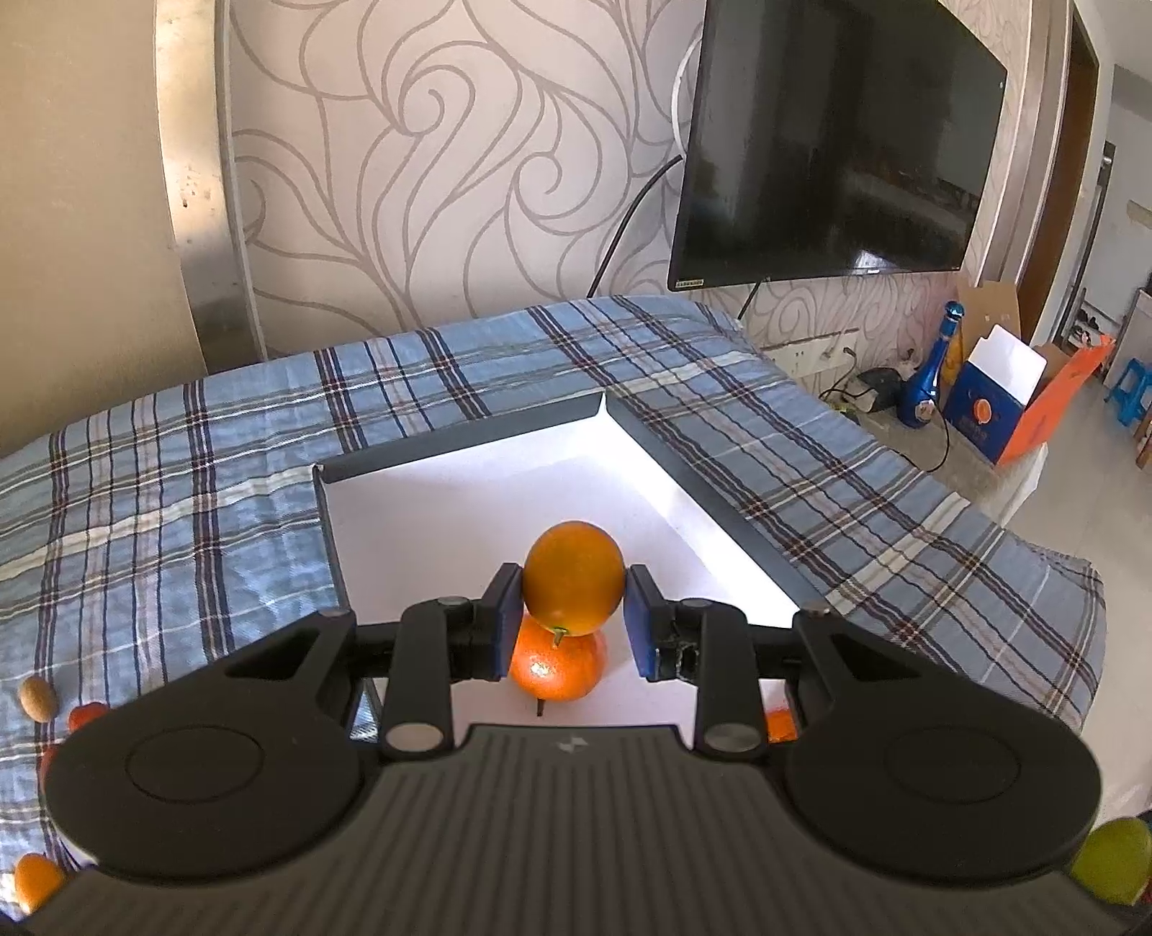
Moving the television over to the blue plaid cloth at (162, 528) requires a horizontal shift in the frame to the left.
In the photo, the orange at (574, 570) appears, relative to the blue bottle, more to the left.
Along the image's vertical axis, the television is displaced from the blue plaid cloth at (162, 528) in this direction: up.
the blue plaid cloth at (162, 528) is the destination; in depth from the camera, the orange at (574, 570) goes farther
